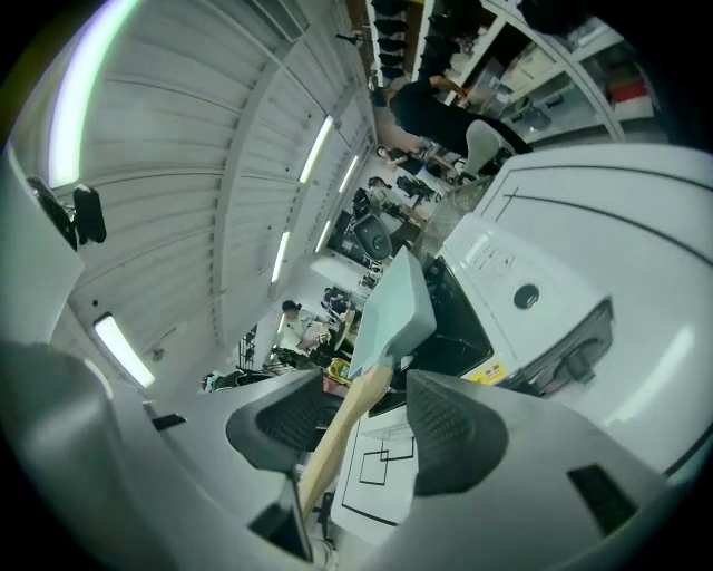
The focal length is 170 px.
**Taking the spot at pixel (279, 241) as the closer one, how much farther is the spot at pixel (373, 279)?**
2.00 m

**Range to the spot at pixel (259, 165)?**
1.92 m

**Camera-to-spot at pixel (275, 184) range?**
2.54 m

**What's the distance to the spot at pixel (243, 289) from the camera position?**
3.22 m

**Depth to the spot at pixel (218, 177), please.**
1.44 m

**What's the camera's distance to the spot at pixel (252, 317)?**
4.01 m

